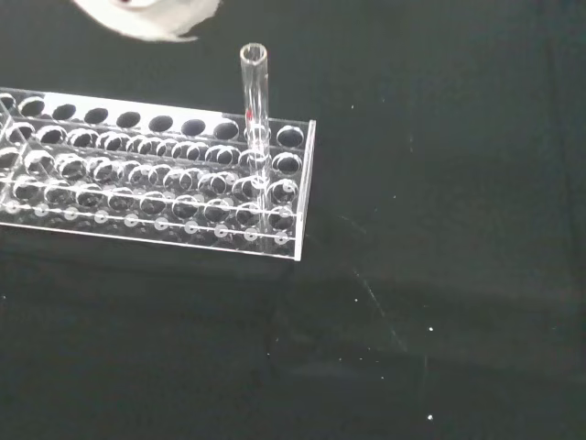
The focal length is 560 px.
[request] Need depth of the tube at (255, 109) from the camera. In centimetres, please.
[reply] 36.8 cm
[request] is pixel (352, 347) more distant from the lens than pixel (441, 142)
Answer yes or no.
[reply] no
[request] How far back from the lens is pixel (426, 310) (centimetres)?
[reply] 41.3 cm
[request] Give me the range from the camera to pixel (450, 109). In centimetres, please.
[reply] 50.9 cm
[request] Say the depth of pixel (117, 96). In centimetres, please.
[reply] 50.5 cm
